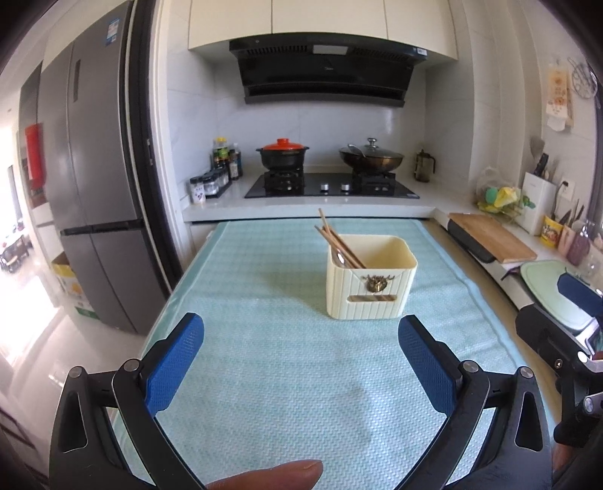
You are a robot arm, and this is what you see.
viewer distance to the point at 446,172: 1004mm
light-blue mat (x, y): 302,377
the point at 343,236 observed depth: 482mm
